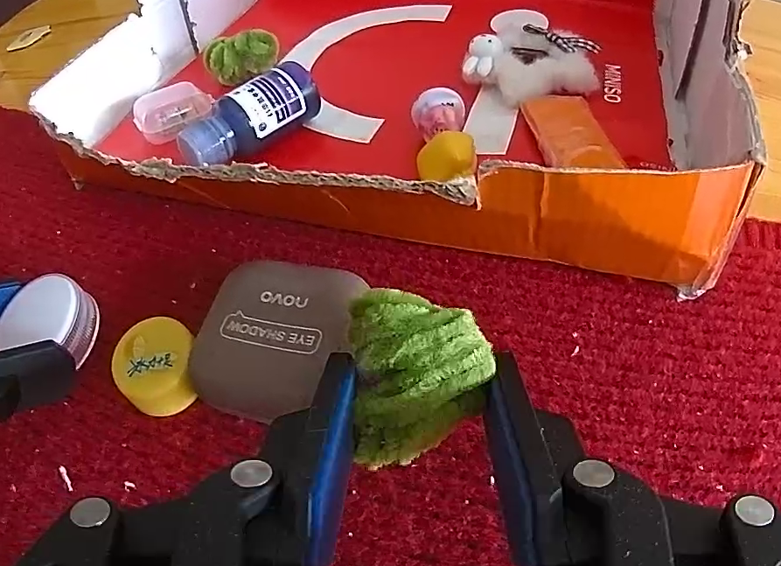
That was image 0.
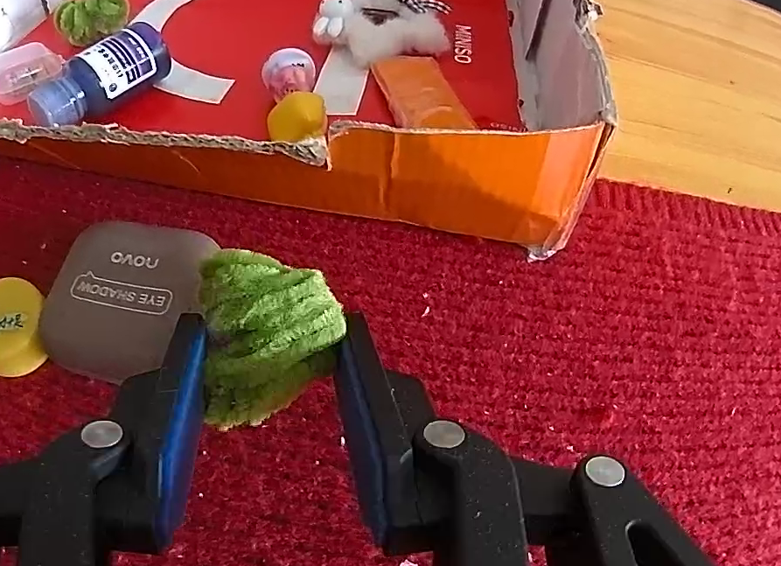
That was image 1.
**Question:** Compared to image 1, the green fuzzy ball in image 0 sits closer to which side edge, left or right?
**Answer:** right

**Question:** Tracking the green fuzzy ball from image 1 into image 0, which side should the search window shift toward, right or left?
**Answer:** right

